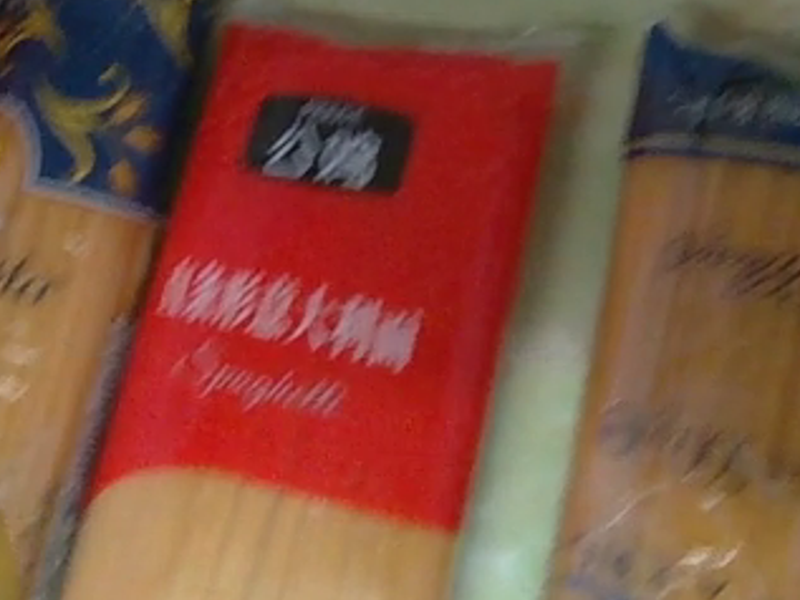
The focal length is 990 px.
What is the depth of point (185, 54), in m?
0.24
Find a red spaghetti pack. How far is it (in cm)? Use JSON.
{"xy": [286, 465], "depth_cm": 20.0}
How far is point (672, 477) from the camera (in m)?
0.18
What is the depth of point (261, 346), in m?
0.21
